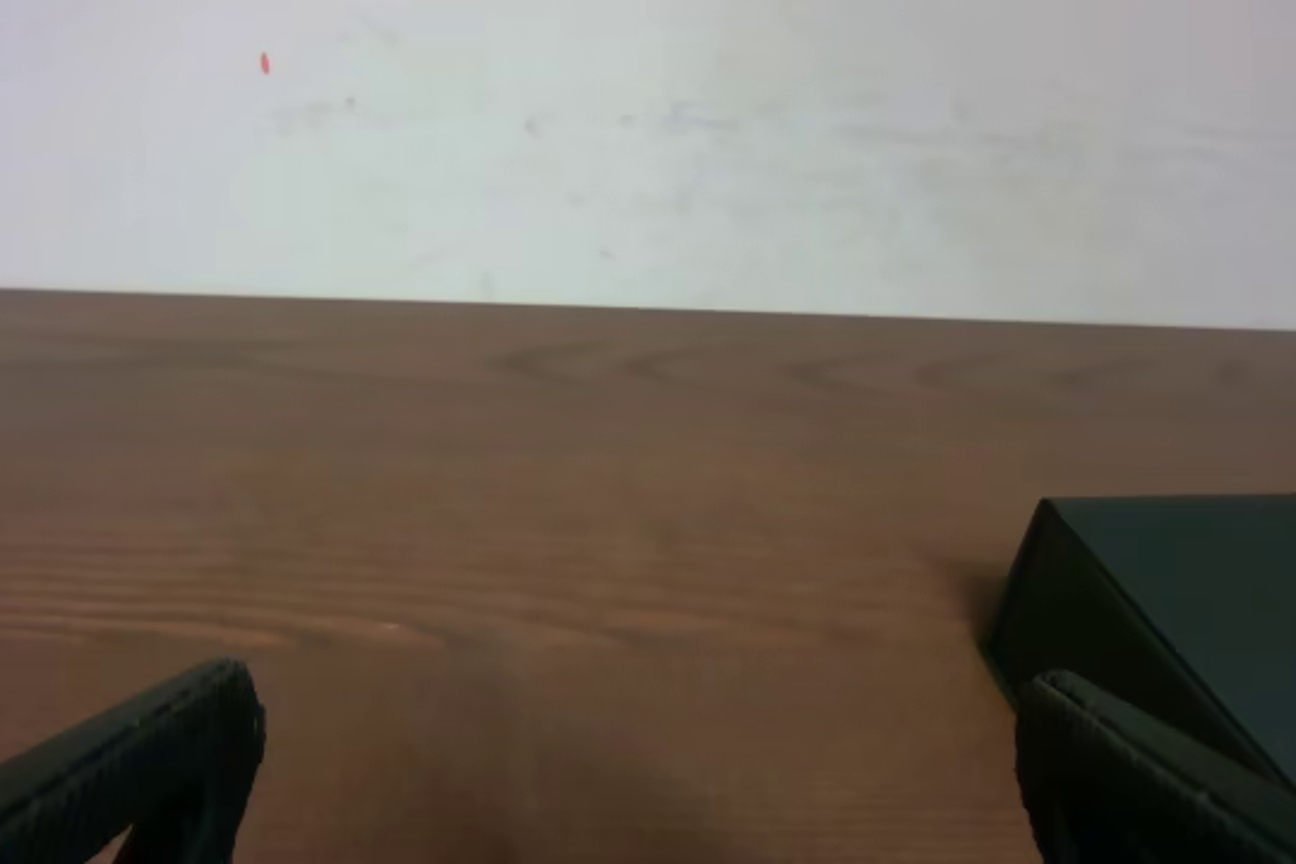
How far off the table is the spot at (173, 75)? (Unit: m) Measured up from the table, the spot at (173, 75) is at 0.156 metres.
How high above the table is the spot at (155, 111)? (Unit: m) The spot at (155, 111) is 0.132 metres above the table.
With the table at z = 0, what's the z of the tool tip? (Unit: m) The tool tip's height over the table is 0.168 metres.
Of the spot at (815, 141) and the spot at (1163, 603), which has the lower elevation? Of the spot at (815, 141) and the spot at (1163, 603), the spot at (1163, 603) is lower.
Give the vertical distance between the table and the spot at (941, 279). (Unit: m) Measured up from the table, the spot at (941, 279) is at 0.035 metres.
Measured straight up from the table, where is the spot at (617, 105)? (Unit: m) Measured up from the table, the spot at (617, 105) is at 0.150 metres.
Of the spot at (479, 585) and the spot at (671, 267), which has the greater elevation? Of the spot at (479, 585) and the spot at (671, 267), the spot at (671, 267) is higher.
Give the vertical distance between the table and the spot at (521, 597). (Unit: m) Relative to the table, the height of the spot at (521, 597) is 0.000 metres.
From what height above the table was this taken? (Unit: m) The camera is 0.247 metres above the table.
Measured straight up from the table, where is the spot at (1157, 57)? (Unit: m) Relative to the table, the height of the spot at (1157, 57) is 0.201 metres.
